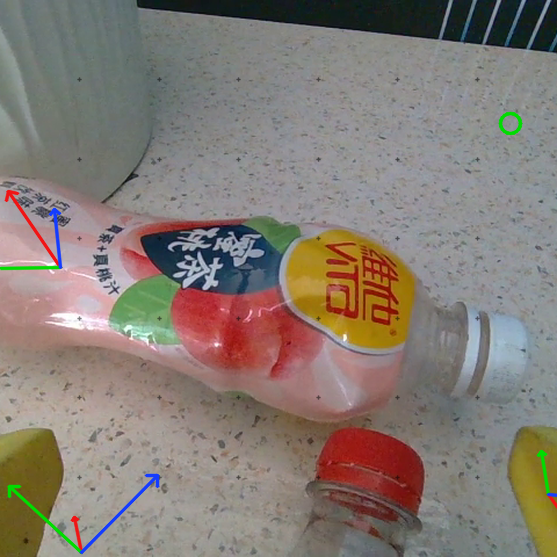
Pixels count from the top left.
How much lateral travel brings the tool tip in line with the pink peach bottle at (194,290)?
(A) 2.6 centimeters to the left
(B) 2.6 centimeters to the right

A

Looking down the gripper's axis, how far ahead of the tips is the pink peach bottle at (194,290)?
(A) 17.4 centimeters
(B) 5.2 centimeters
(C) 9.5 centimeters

B

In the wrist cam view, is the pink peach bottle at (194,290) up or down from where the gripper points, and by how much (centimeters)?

1.0 centimeters up

